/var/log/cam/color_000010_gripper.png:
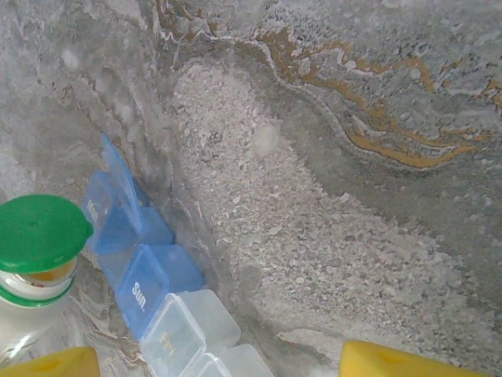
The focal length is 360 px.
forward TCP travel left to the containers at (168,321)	0.046 m.
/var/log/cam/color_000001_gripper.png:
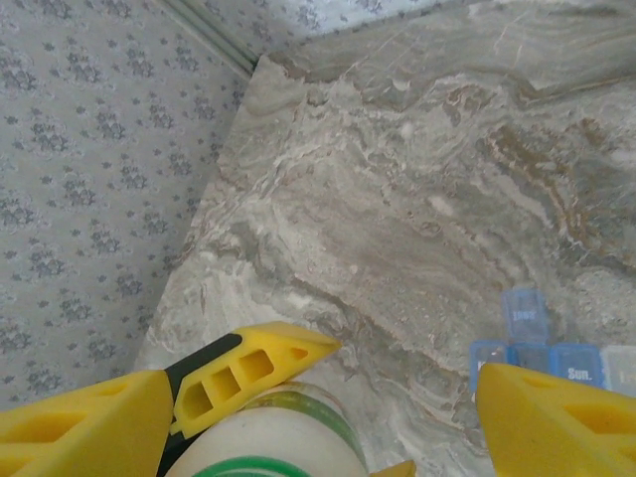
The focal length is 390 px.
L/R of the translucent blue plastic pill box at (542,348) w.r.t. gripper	Right.
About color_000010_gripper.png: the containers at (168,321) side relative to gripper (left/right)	Left.
